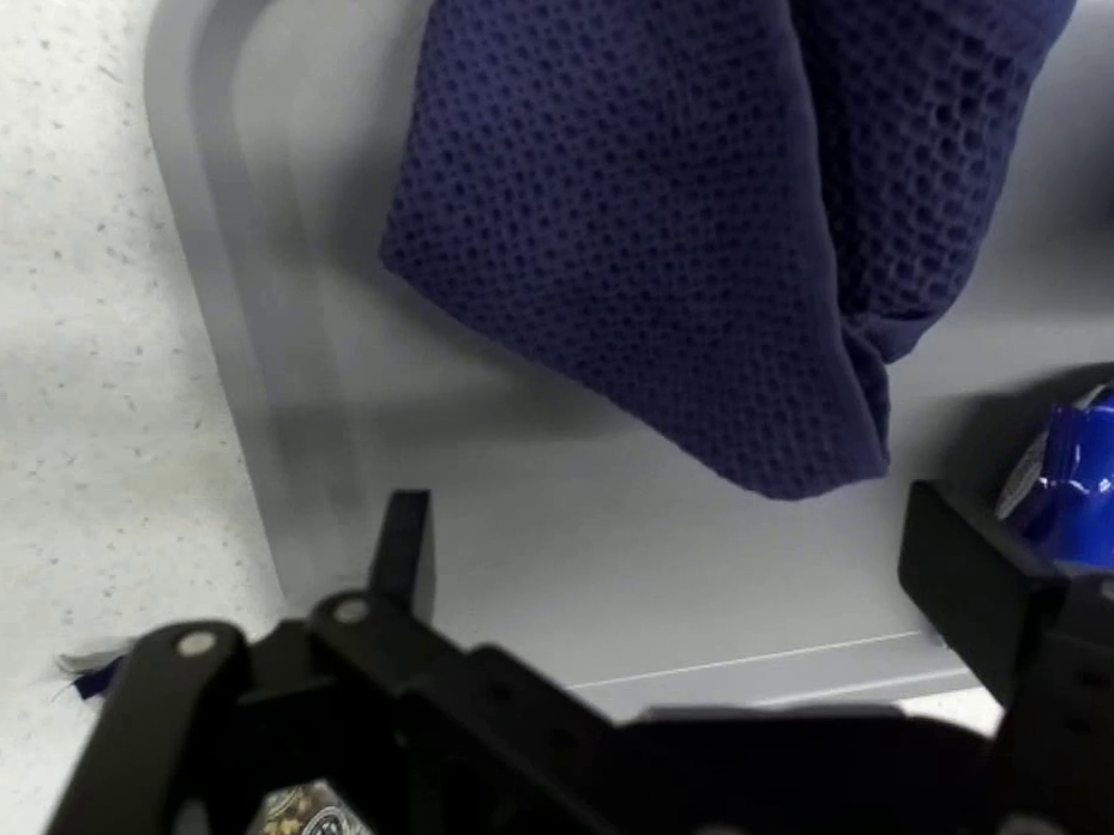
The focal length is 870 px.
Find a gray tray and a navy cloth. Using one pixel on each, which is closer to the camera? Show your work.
Gray tray: pixel (680, 591), depth ≈ 33.7 cm
Navy cloth: pixel (696, 193), depth ≈ 21.1 cm
Compare the depths: 21.1 < 33.7
Answer: navy cloth
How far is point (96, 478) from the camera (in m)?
0.29
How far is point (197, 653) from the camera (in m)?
0.10
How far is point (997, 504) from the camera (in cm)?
33.2
